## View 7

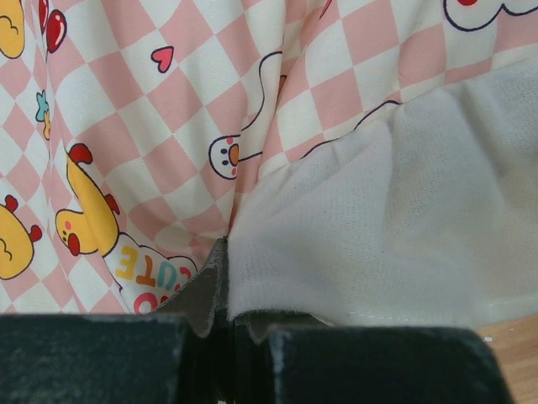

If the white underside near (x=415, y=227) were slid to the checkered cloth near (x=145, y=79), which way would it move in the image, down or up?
Up

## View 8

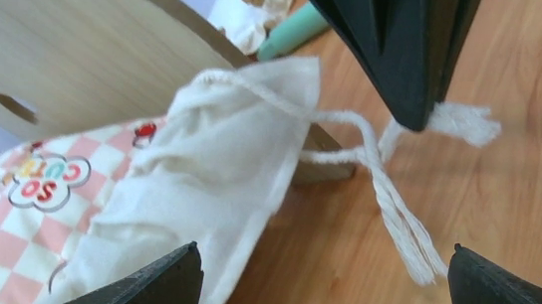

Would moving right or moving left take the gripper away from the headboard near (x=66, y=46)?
Right

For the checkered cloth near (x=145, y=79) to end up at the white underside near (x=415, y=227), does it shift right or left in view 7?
Right

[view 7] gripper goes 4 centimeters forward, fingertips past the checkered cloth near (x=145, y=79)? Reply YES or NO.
YES

